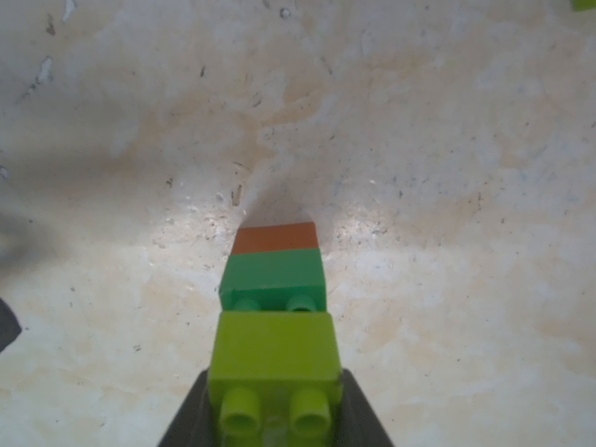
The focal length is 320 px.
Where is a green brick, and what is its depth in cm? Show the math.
Position in the image: (276, 280)
Edges: (221, 280), (324, 280)
Size in the image = 324 - 221 = 103 px
Physical size ≈ 3.0 cm
Depth = focal length · physical size / size in the image = 320 · 3.0 / 103 = 9.3 cm
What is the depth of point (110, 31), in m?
0.106
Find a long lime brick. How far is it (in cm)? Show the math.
Position in the image: (276, 364)
Edges: (208, 386), (341, 386)
Size in the image = 341 - 208 = 133 px
Physical size ≈ 2.9 cm
Depth = focal length · physical size / size in the image = 320 · 2.9 / 133 = 7.0 cm
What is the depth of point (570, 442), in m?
0.169
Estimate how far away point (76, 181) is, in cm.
12.5
